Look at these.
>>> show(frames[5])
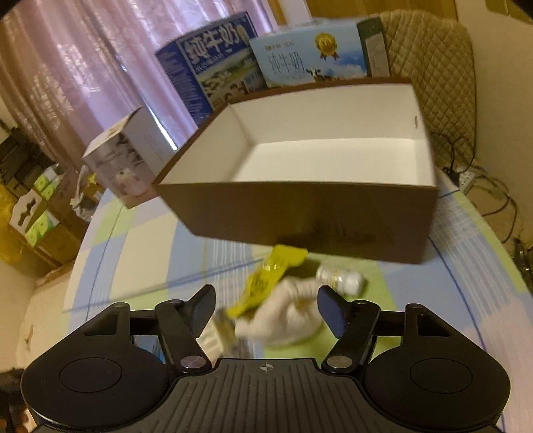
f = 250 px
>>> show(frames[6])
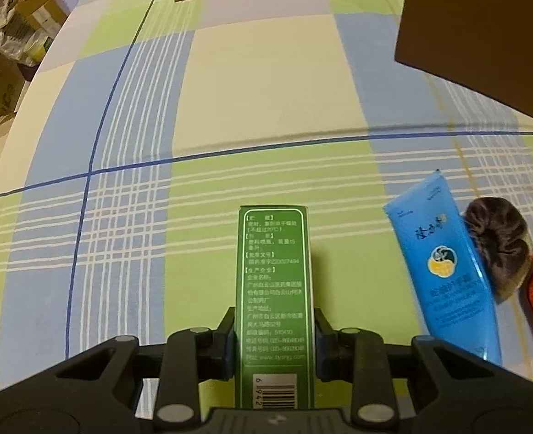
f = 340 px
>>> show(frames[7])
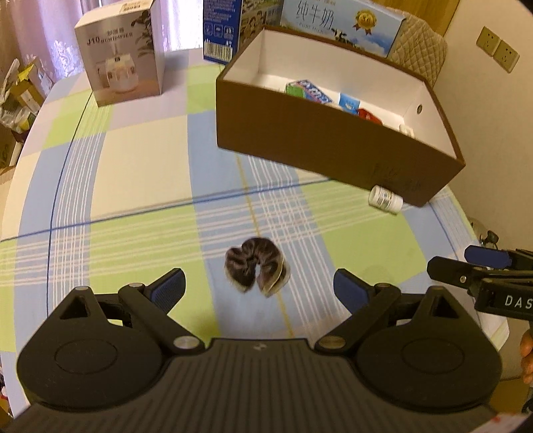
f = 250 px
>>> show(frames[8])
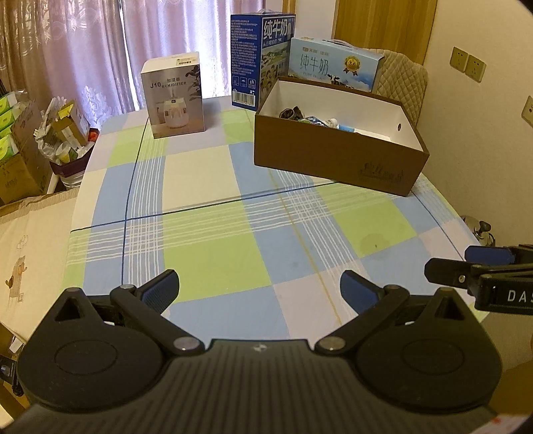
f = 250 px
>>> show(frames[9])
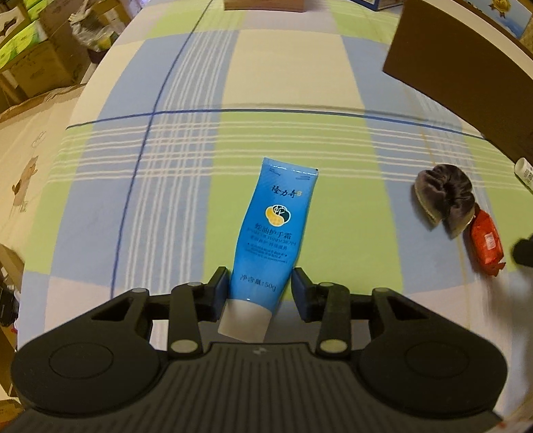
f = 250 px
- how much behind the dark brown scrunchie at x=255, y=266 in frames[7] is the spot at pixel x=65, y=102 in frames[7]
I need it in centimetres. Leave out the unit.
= 13.4
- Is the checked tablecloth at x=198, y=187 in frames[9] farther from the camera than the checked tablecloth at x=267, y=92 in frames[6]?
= No
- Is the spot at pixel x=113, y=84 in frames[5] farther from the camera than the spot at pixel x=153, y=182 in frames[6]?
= Yes
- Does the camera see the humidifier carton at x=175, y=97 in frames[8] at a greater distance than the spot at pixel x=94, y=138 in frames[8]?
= No
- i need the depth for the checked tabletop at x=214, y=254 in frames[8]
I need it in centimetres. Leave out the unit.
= 37.3
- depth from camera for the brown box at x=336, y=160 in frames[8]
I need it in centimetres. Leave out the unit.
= 45.4
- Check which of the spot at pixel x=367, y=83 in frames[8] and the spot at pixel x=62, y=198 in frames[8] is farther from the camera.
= spot at pixel x=62, y=198 in frames[8]
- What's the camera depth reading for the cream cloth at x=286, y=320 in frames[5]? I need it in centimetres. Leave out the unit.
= 21.6
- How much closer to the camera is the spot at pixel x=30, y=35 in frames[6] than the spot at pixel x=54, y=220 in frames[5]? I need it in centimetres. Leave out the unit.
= 17.1
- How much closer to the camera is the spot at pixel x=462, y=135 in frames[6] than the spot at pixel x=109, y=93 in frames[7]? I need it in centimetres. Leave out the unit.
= 12.9
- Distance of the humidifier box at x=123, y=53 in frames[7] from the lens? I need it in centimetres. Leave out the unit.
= 30.3
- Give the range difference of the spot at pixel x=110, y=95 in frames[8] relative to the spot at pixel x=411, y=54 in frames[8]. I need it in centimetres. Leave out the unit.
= 52.2
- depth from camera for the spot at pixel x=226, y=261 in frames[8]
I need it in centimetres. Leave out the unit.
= 36.5
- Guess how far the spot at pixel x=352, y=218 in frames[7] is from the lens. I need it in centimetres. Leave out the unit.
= 32.4
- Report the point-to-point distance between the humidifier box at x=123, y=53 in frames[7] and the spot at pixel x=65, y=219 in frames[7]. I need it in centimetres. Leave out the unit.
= 27.7
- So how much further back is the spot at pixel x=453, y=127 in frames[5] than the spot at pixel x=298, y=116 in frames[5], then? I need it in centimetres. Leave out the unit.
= 16.5
